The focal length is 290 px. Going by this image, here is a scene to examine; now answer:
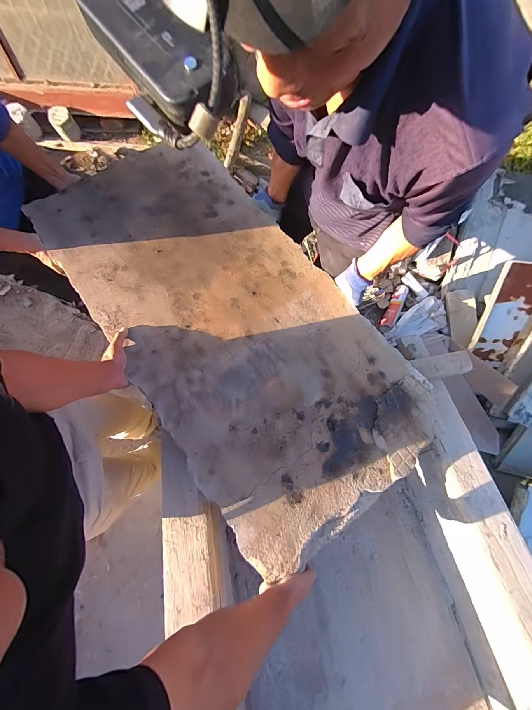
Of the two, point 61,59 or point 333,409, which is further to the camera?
point 61,59

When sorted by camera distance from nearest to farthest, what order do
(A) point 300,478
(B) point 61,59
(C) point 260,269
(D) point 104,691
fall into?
(D) point 104,691 → (A) point 300,478 → (C) point 260,269 → (B) point 61,59

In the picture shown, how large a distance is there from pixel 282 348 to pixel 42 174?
34.70 inches

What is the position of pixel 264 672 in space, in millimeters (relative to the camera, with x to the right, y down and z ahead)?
(-5, 827, 757)

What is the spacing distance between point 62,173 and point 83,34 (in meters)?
1.310

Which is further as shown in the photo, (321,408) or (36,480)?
(321,408)

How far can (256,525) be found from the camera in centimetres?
63.2

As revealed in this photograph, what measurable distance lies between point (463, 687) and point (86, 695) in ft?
3.148

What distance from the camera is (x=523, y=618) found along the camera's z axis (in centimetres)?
63.3

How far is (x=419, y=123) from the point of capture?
0.324m

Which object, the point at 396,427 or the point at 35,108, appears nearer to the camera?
the point at 396,427

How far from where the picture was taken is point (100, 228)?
34.73 inches

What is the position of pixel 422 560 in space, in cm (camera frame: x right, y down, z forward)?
(46.1, 60.5, 85.7)

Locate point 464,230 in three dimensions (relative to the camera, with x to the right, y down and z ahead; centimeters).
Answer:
(107.2, -67.2, 157.2)

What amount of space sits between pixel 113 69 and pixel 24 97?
55.1 centimetres

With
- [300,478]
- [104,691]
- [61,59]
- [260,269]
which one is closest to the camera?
[104,691]

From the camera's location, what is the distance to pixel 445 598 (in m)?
0.818

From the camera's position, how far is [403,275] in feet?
5.373

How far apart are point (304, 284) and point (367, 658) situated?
3.283 ft

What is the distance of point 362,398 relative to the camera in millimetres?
745

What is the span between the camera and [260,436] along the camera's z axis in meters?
0.692

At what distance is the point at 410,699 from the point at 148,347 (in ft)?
3.597

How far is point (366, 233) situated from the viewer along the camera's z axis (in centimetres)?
71.8
